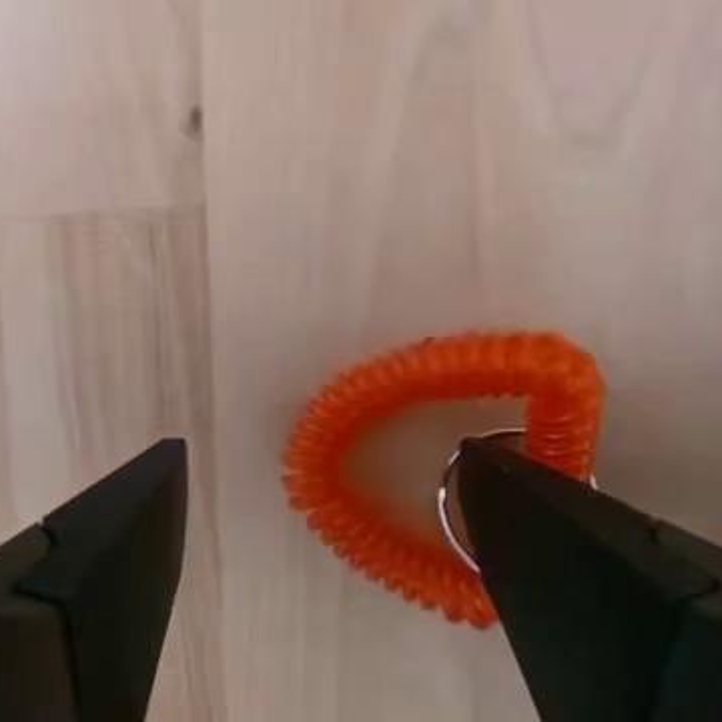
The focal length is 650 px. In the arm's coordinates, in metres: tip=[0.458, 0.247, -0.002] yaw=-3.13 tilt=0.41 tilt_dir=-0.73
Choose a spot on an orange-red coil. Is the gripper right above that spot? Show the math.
Orange-red coil: pixel (472, 364)
Where the gripper would land: (334, 467)
Offset right in the image ≈ 0.021 m
Offset up in the image ≈ 0.018 m
Image right, in the arm's axes = (cos(yaw), sin(yaw)) = (cos(-3.13), sin(-3.13)) = (-1.000, -0.012)
Image up, in the arm's axes = (-sin(yaw), cos(yaw)) = (0.012, -1.000)
Move = offset right * image right + offset up * image up = 0.021 * (-1.000, -0.012) + 0.018 * (0.012, -1.000) = (-0.021, -0.018) m
New position = tip + move = (0.458, 0.247) + (-0.021, -0.018) = (0.437, 0.229) m
Length of the move = sqrt((-0.021)^2 + (-0.018)^2) = 0.028 m
Lined up (within 0.02 m)? 0.028 >= 0.02, so no
